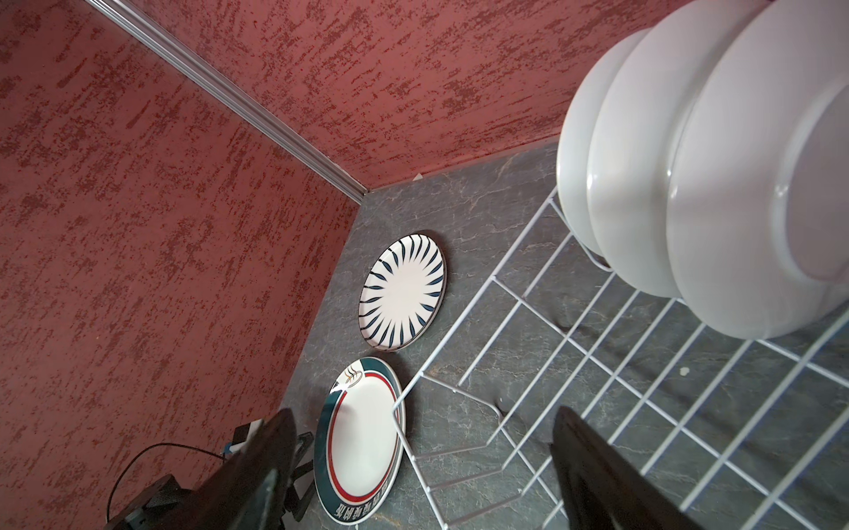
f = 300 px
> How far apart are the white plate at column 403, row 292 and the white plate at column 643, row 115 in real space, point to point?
about 40.4 centimeters
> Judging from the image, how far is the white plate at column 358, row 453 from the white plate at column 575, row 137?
about 46.0 centimeters
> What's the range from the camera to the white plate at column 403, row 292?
about 52.4 centimeters
